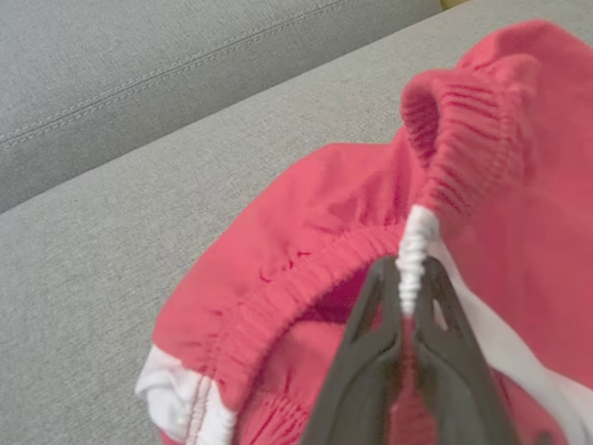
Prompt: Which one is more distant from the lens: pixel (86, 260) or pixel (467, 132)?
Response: pixel (86, 260)

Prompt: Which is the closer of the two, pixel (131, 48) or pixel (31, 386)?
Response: pixel (31, 386)

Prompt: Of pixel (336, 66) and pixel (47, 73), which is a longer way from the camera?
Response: pixel (47, 73)

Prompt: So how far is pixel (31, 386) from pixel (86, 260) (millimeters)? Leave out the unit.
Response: 66

